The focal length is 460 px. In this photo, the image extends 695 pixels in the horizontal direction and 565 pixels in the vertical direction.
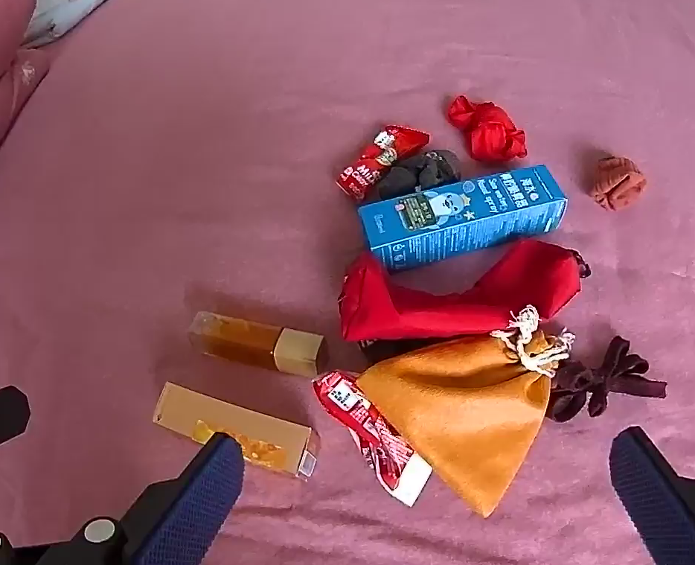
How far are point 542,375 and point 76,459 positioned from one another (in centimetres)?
39.5

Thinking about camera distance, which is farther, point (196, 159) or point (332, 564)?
point (196, 159)

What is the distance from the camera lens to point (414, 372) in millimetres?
288

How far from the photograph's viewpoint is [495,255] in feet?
1.238

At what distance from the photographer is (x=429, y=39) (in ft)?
1.822

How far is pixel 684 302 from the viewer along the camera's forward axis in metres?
0.329

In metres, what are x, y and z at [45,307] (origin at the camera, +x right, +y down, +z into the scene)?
(-0.333, 0.022, 0.422)

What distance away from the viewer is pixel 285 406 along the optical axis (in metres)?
0.337

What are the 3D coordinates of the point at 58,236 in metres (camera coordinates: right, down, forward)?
(-0.353, -0.059, 0.472)

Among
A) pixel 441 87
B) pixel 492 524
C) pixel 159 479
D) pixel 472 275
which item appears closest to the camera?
pixel 492 524

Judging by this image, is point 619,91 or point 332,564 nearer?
point 332,564

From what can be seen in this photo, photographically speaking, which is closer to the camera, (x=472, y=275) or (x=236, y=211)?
(x=472, y=275)

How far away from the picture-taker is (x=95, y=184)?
1.654 ft

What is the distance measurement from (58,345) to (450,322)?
381 millimetres

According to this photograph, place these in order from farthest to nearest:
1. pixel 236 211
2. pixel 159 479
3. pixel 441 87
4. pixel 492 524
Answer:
pixel 441 87 > pixel 236 211 > pixel 159 479 > pixel 492 524

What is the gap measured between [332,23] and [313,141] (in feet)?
0.876

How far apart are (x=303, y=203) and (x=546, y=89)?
323 millimetres

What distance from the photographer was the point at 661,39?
54.2 cm

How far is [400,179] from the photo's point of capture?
0.386m

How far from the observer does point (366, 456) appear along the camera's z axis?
11.55 inches

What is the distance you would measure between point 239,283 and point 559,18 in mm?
610

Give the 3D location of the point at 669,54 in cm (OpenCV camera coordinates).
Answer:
(48.1, -37.3, 52.0)

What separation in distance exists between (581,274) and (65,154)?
668mm
